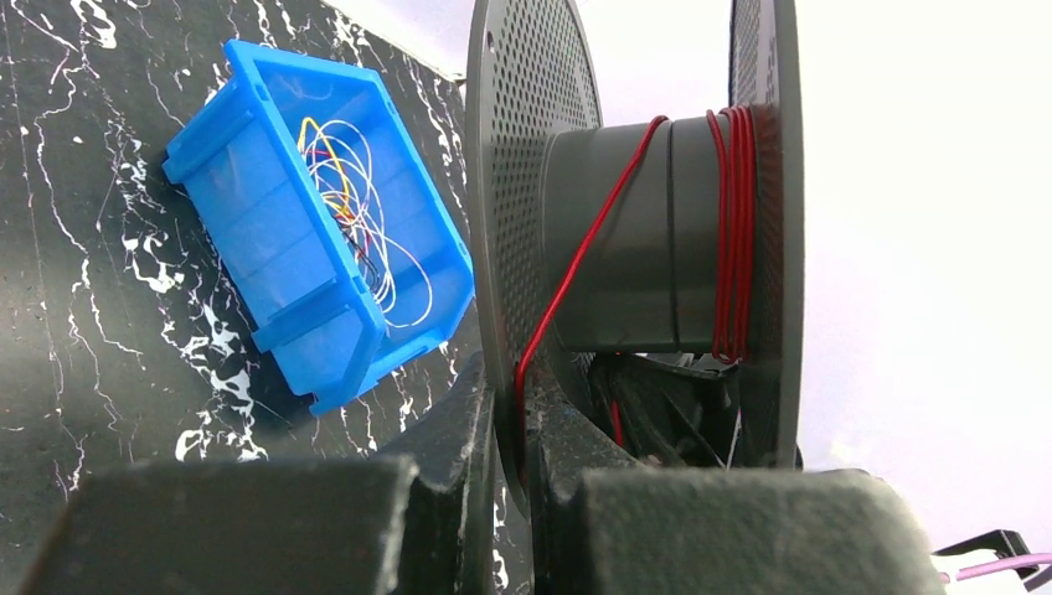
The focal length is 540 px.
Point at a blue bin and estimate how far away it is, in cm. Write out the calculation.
Pixel: (235, 161)
Endpoints: (229, 43), (399, 365)
Size in the image = √((399 − 229)² + (365 − 43)²) = 364 px
Actual size ≈ 24.8 cm
Distance from the camera = focal length × actual size ÷ size in the image = 540 × 24.8 ÷ 364 = 36.8 cm
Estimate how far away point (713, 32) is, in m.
0.75
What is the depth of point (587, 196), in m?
0.15
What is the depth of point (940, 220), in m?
0.62
